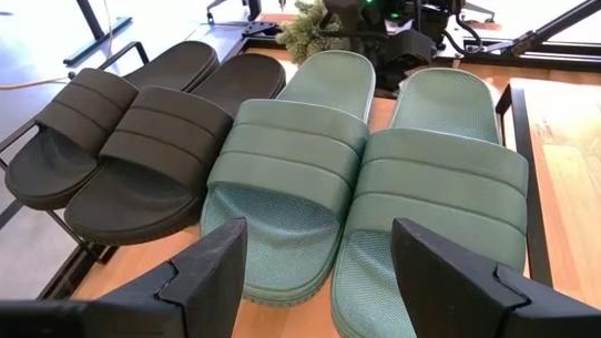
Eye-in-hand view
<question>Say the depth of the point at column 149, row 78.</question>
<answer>about 0.384 m</answer>
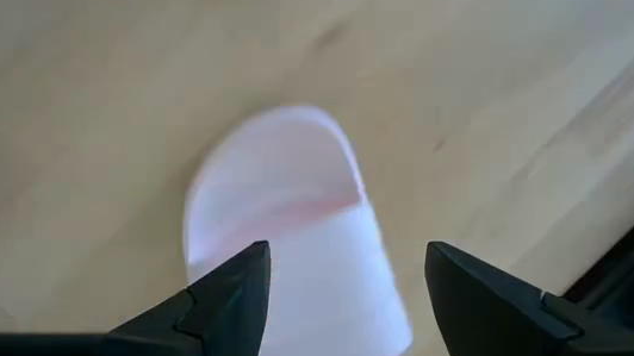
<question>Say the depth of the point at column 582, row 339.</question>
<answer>about 0.058 m</answer>
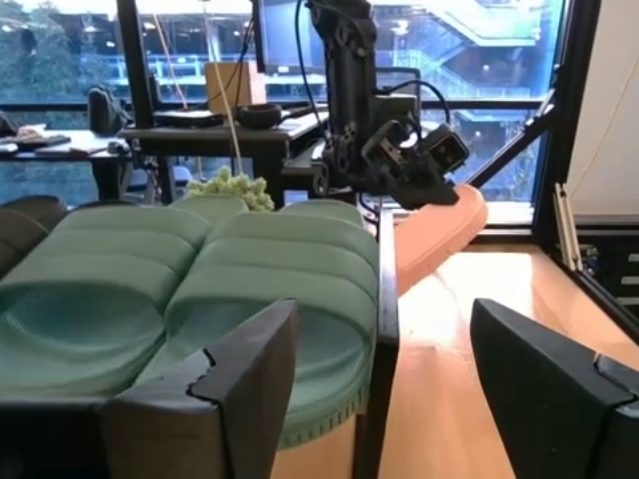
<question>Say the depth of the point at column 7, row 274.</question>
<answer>about 0.254 m</answer>
